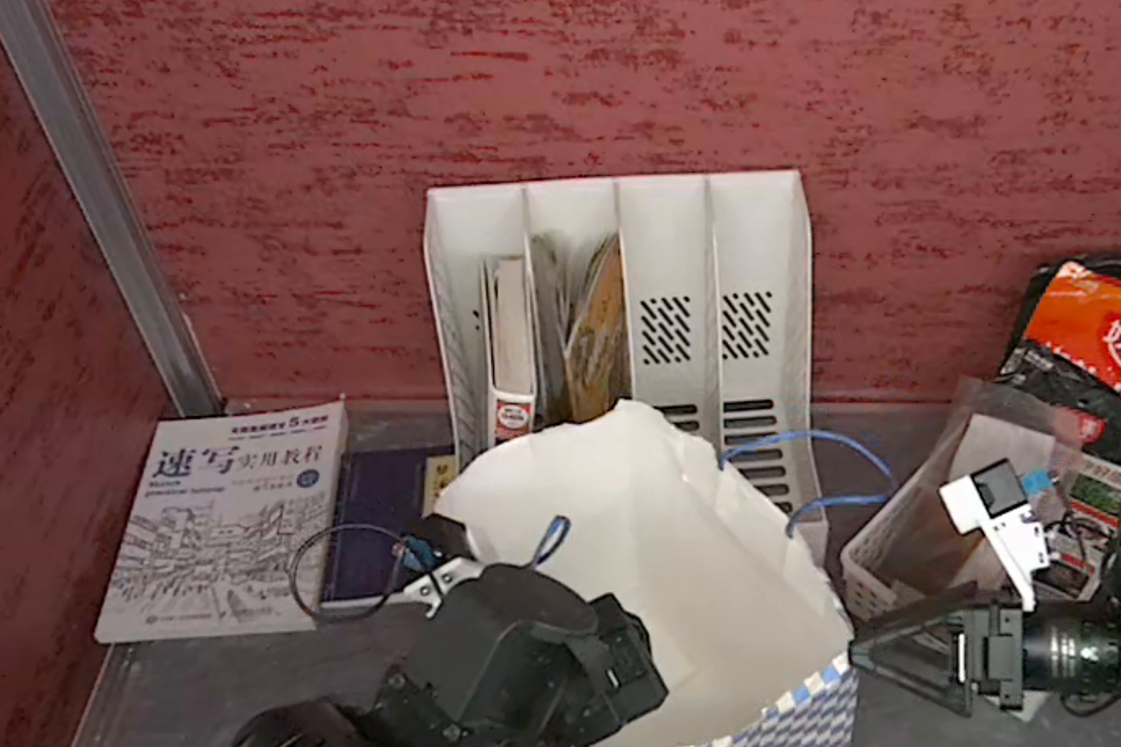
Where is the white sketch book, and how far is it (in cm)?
(230, 521), 111.7 cm
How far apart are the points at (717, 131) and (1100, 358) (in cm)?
38.7
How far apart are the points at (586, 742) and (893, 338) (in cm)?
69.7
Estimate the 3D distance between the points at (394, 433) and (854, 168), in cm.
53.0
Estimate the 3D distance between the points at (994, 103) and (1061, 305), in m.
0.181
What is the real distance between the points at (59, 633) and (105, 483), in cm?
15.0
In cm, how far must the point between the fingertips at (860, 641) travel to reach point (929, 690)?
7.8
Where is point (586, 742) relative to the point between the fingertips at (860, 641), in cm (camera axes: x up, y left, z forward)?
-4.0, 16.0, -13.0
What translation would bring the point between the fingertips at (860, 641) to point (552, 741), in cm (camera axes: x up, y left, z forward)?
-3.5, 17.5, -15.3
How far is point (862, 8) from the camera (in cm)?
93.6
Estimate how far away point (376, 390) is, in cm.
125.6
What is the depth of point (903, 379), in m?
1.256
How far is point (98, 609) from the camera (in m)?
1.055
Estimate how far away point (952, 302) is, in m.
1.171
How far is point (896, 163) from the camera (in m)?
1.046
